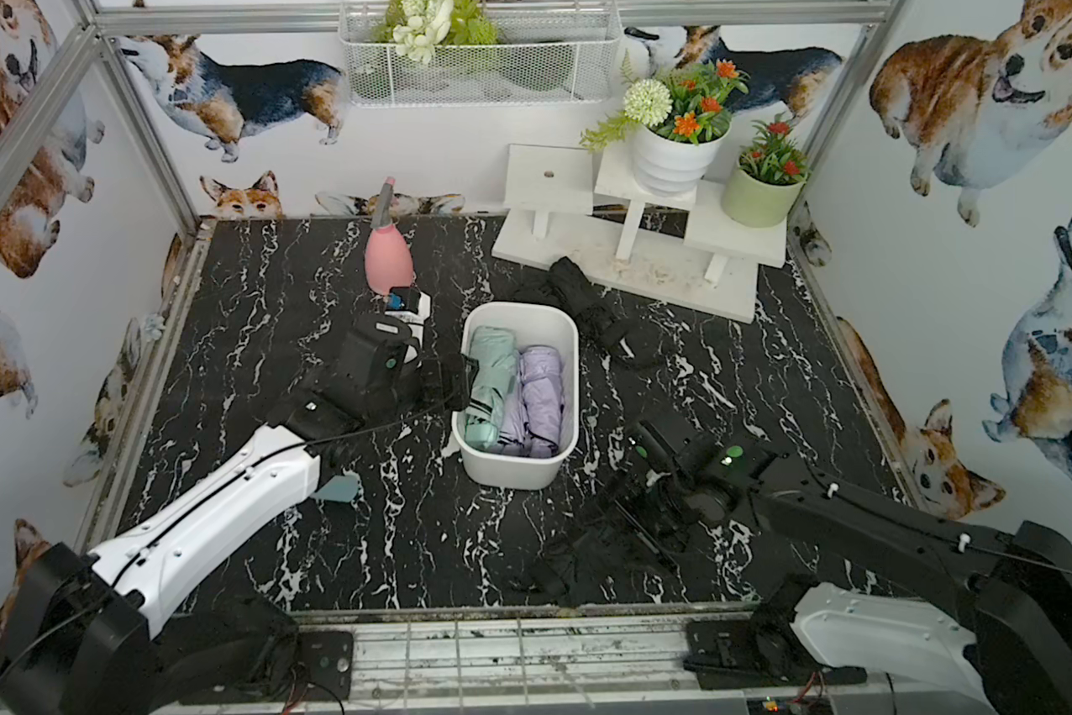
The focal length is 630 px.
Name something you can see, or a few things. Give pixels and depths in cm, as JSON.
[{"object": "green pot red flowers", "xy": [762, 185], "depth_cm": 93.7}]
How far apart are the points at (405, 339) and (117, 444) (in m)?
0.646
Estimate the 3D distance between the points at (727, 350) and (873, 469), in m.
0.257
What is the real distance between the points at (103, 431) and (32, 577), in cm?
62.7
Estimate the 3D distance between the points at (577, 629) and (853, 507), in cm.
40.5
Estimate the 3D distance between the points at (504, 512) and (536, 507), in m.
0.045
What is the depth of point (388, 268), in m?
1.090
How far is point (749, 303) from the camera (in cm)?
109.8
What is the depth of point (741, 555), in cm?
83.9
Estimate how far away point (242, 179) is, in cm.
120.6
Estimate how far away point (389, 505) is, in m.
0.880
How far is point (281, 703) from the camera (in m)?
0.725
